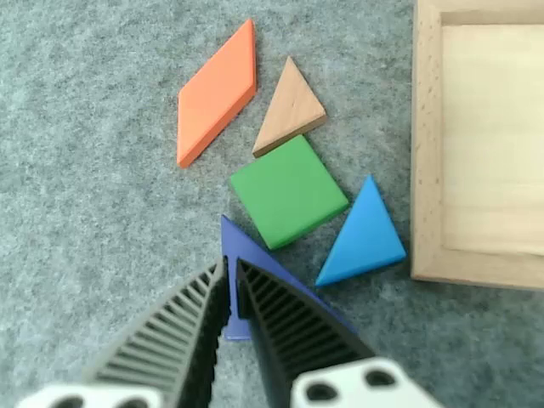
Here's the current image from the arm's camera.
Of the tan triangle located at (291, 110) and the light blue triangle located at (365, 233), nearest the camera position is the light blue triangle.
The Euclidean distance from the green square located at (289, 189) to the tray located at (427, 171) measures 5.0cm.
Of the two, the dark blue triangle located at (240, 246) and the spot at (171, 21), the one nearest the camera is the dark blue triangle located at (240, 246).
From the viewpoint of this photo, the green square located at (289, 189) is 14.9cm away.
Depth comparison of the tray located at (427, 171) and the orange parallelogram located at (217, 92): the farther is the orange parallelogram.
